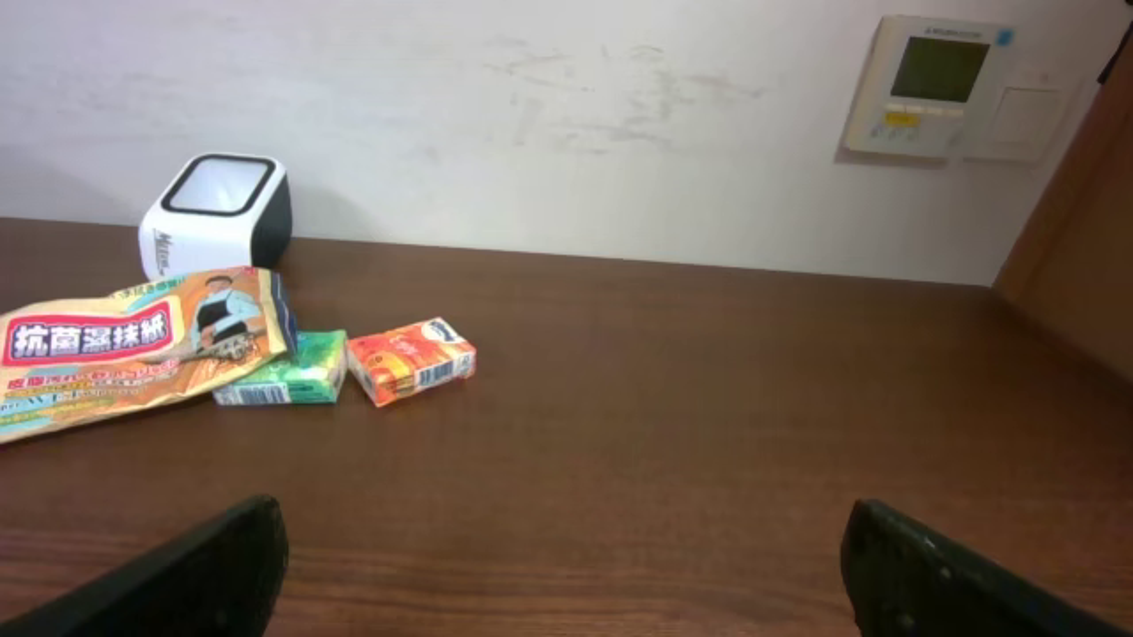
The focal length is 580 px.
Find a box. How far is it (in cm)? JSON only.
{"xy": [408, 360], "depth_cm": 38.7}
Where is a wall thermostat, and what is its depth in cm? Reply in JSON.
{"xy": [939, 59], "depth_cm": 57.5}
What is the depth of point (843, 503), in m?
0.346
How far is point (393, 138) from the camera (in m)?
0.577
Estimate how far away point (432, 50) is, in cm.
54.0
